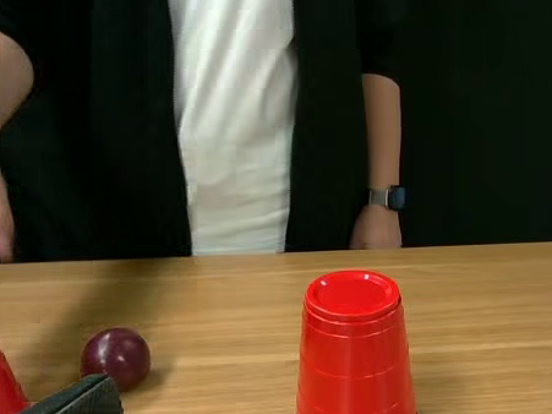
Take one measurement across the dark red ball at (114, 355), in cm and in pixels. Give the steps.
Actual span ≈ 5.6 cm
Endpoints: (86, 344), (150, 369)
Apparent span = √((150 − 86)² + (369 − 344)²) = 69 px
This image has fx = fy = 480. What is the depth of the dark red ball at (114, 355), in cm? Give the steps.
Depth = focal length × actual span / apparent span = 480 × 5.6 / 69 = 39.0 cm
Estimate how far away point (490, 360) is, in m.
0.420
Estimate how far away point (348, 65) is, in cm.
63.0
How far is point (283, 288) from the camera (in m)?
0.555
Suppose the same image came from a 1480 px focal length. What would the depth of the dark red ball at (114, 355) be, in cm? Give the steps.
Depth = focal length × actual span / apparent span = 1480 × 5.6 / 69 = 120.1 cm
